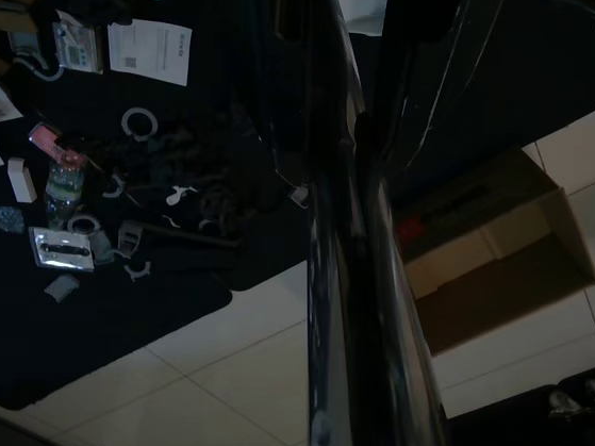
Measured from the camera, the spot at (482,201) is 79 centimetres away.
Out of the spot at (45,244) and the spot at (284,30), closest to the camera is the spot at (284,30).
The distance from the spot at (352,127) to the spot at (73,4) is 73 centimetres.
